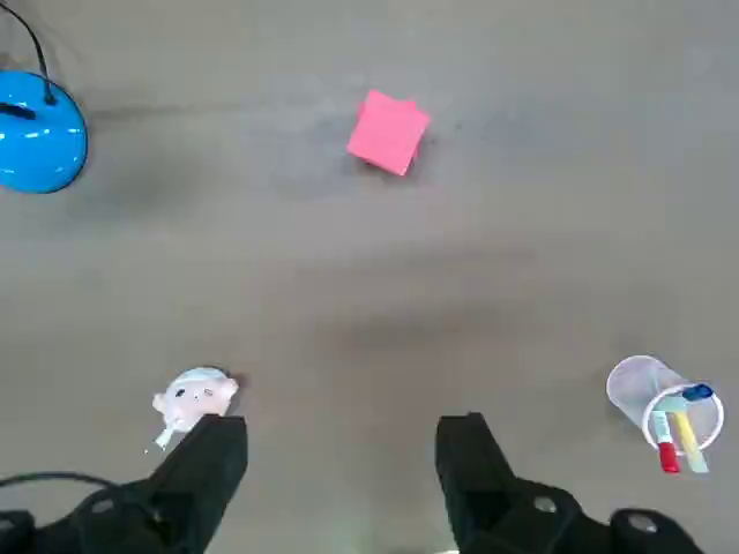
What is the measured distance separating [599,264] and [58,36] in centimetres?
70.5

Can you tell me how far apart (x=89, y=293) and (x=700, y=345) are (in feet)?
2.65

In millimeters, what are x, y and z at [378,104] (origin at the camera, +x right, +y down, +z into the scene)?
(5, -164, 411)

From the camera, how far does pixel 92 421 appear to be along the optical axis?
0.62 meters

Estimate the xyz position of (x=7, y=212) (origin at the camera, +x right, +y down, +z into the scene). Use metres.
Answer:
(-0.463, -0.087, 0.561)

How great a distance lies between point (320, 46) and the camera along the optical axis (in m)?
0.51

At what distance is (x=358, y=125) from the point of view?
0.42m

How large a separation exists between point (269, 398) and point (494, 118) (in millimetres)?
463

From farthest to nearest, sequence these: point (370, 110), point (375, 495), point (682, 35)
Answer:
point (375, 495) > point (682, 35) > point (370, 110)

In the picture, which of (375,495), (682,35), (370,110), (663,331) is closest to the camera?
(370,110)

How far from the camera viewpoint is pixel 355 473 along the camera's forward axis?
25.07 inches

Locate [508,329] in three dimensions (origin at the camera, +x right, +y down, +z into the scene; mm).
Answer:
(178, 63, 585)

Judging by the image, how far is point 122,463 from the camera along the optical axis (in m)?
0.64

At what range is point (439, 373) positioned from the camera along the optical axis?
601 mm

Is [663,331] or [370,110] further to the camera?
[663,331]

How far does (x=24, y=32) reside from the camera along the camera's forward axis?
514mm

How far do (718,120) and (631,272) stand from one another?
0.658 feet

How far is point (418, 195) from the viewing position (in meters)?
0.55

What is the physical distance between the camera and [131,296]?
58.2 cm

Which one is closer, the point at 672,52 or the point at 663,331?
the point at 672,52

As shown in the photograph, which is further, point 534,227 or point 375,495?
point 375,495

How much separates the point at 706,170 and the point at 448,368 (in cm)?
39.8

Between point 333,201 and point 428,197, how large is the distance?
118 mm
